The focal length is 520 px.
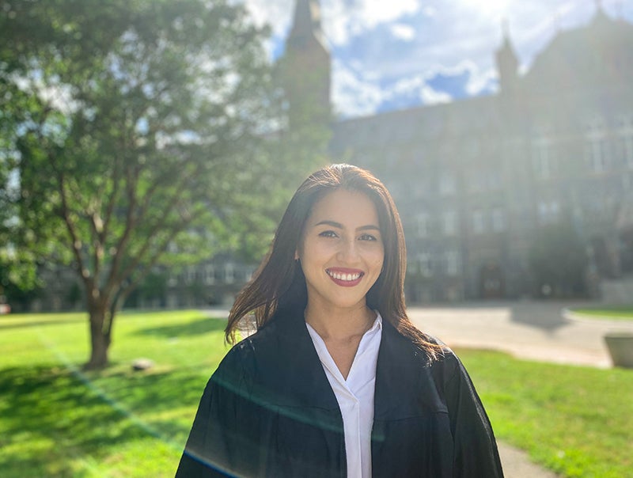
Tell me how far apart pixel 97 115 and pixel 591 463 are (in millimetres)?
10764

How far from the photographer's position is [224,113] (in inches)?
502

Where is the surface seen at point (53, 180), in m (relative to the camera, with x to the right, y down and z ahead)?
(-5.95, -1.33, 11.74)

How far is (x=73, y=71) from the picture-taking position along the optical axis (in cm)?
1126

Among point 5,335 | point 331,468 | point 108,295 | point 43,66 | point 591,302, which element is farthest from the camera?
point 591,302

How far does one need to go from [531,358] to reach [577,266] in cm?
2934

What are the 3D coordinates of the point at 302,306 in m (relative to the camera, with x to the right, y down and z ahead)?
(-0.06, 0.28, 2.18)

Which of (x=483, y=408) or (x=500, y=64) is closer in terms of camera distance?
(x=483, y=408)

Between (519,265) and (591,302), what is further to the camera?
(519,265)

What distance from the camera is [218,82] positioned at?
12.9 meters

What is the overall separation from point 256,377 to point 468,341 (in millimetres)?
16739

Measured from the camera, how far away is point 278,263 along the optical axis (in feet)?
7.09

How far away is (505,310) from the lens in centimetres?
3089

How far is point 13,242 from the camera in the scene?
42.5 feet

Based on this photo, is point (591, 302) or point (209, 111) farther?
point (591, 302)

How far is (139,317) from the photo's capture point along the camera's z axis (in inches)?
1512

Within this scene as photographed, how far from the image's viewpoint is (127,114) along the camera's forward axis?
454 inches

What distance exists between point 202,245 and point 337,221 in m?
15.8

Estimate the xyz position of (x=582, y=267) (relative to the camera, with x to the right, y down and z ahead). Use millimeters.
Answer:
(20149, 2126, 39281)

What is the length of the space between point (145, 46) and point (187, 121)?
1.82 m

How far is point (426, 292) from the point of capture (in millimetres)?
49938

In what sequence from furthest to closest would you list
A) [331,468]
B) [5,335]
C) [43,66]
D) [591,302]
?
[591,302], [5,335], [43,66], [331,468]

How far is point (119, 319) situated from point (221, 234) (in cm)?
2512
